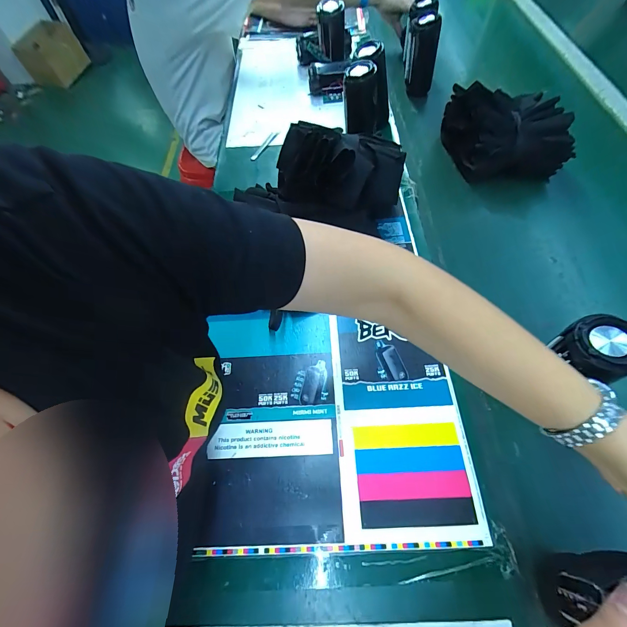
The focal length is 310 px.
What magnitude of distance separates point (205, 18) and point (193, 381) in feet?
2.52

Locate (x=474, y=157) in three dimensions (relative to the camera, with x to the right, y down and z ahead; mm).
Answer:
(296, -287, 580)

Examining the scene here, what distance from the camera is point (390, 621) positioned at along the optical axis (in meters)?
0.31

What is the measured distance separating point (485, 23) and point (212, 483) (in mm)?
1561

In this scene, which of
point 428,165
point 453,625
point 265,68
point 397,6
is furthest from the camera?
point 265,68

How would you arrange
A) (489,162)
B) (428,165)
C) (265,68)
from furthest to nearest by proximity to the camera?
(265,68), (428,165), (489,162)

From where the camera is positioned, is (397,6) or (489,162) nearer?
(489,162)

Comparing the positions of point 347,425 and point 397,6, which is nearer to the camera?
point 347,425

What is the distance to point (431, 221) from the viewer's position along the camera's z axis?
55.6 cm

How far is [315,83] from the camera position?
28.49 inches

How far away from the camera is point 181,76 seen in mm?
840

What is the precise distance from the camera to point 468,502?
35.2 centimetres

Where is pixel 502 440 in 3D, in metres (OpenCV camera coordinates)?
(0.239, 0.161, 0.396)

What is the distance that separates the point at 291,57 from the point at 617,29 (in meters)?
0.98

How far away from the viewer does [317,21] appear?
2.339ft

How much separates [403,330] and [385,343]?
0.18m

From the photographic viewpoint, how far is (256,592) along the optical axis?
322 mm

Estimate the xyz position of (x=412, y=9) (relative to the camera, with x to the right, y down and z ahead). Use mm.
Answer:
(213, -655, 677)

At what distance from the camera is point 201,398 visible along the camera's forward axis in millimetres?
261

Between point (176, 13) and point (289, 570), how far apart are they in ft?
3.35

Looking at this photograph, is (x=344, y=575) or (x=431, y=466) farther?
(x=431, y=466)

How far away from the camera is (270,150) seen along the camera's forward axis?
66.4cm

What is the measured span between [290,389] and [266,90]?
721mm
